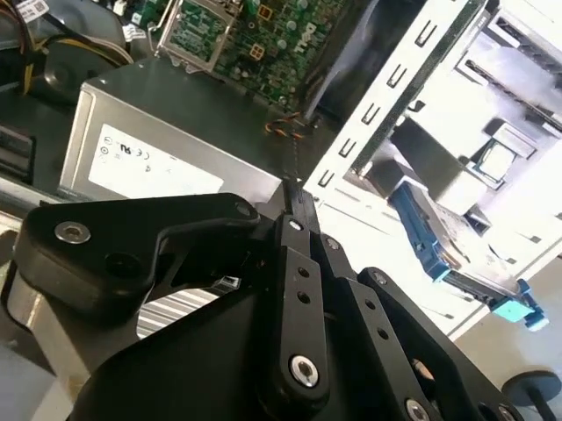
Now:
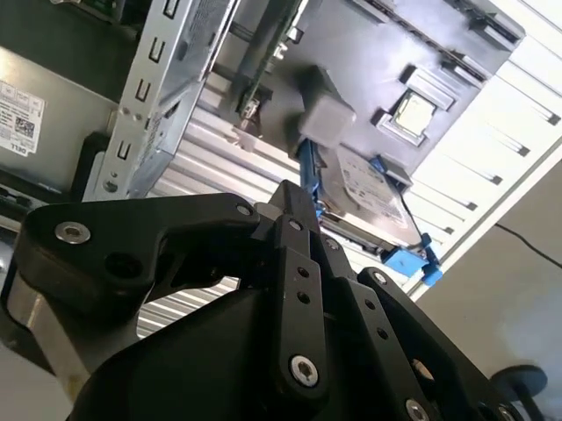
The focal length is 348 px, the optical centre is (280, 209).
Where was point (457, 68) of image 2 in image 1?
[544, 124]
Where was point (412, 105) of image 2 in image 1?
[494, 153]
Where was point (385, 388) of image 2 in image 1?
on the gripper
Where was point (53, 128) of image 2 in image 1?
hidden
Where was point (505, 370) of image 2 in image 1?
[519, 376]
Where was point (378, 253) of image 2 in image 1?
[488, 302]
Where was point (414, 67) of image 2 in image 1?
[501, 121]
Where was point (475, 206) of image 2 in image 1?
[539, 239]
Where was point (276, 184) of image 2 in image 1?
[356, 221]
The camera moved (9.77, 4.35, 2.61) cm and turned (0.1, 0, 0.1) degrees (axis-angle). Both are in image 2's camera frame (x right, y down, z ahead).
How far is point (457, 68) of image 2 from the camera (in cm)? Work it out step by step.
Same point in image 1: (544, 124)
Lens distortion: small
Without the rotation = (544, 124) rotated by (-0.1, 0, -0.1) degrees = (544, 124)
Parallax in x = 544 - 457 = 87 px
Pixels from centre = 544 - 280 = 264 px
Depth = (focal length * move right - pixels from centre * move ahead) / parallax = (348 * 9.77 - 264 * 2.61) / 87 = (3399.96 - 689.04) / 87 = 2710.92 / 87 = 31.2 cm
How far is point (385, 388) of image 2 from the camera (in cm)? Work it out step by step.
Same point in image 1: it moves with the camera, so can't triangulate
Depth by eye: about 6.6 cm
